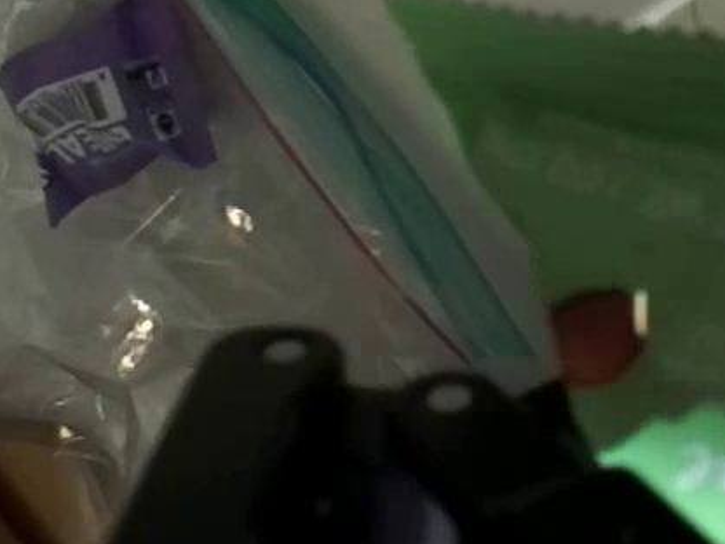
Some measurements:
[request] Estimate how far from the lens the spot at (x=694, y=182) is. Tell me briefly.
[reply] The distance from the camera to the spot at (x=694, y=182) is 0.132 m.
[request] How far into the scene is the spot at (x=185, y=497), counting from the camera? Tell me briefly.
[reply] The spot at (x=185, y=497) appears at a camera distance of 0.110 m.
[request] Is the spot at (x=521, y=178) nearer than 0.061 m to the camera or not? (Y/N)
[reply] N.
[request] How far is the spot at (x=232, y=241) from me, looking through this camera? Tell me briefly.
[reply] The depth of the spot at (x=232, y=241) is 0.349 m.
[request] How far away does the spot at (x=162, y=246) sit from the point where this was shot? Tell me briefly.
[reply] Relative to the camera, the spot at (x=162, y=246) sits at a depth of 0.356 m.
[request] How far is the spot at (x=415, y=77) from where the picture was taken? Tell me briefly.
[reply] In camera coordinates, the spot at (x=415, y=77) has a depth of 0.320 m.
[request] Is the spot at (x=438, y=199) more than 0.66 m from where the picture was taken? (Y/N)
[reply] N.
